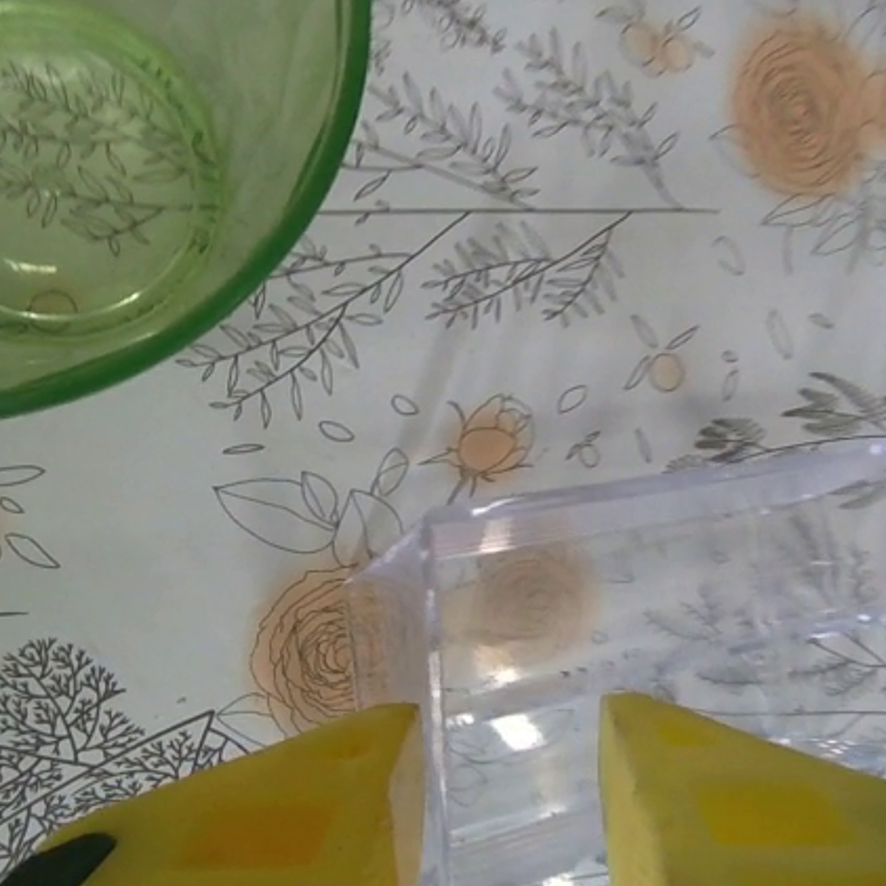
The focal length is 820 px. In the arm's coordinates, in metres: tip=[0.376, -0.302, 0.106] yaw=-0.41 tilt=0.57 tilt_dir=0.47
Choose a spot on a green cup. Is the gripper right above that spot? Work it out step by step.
Green cup: pixel (51, 144)
Where the gripper would land: (356, 595)
Error right in the picture ≈ -0.055 m
Error up in the picture ≈ 0.089 m
Picture right, in the arm's axes = (cos(yaw), sin(yaw)) = (cos(-0.41), sin(-0.41)) = (0.917, -0.399)
Picture up, in the arm's axes = (-sin(yaw), cos(yaw)) = (0.399, 0.917)
Move = error right × picture right + error up × picture up = -0.055 × (0.917, -0.399) + 0.089 × (0.399, 0.917) = (-0.015, 0.104) m
Target = tip + move = (0.376, -0.302) + (-0.015, 0.104) = (0.361, -0.198) m
Distance to move = √((-0.015)² + 0.104²) = 0.105 m
Lined up (within 0.02 m)? 0.105 ≥ 0.02, so no
